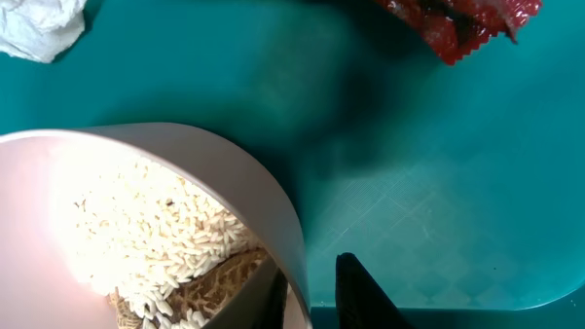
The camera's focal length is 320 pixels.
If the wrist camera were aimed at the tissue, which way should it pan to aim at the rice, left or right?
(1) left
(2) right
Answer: 2
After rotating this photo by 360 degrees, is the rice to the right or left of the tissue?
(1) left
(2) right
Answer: 2
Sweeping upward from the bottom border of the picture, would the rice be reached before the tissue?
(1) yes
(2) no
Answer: 1
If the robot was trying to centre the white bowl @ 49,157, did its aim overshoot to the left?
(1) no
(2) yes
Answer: 1
